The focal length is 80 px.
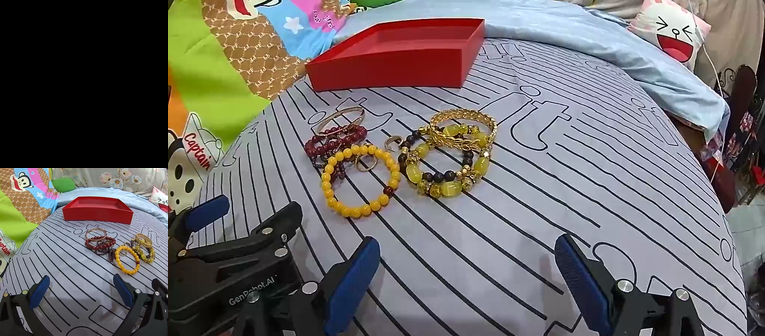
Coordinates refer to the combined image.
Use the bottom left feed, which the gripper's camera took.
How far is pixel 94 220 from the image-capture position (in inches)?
10.03

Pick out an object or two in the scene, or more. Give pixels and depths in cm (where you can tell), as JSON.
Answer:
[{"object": "striped sheet", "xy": [67, 266], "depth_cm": 14.6}, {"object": "red tray", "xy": [97, 215], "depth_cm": 23.9}, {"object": "quilt", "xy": [3, 219]}]

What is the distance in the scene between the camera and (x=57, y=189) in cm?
70.9

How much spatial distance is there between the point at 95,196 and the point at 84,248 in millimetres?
370

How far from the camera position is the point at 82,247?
6.90 inches

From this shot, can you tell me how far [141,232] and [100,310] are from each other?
0.247 m

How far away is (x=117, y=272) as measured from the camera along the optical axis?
13.2cm

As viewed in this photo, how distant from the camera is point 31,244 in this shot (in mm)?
195

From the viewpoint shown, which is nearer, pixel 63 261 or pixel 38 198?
pixel 63 261

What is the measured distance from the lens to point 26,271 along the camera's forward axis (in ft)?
0.449

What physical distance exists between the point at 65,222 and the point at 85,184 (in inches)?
41.63

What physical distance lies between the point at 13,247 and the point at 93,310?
1.029 feet

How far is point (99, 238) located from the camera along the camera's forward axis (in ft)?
0.622

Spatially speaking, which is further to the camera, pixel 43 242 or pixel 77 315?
pixel 43 242

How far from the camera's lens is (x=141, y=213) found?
0.330 m

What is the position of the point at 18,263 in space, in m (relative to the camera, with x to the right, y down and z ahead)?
(-0.166, 0.031, 0.150)

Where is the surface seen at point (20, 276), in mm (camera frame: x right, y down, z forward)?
(-140, 55, 127)

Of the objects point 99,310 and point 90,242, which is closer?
point 99,310
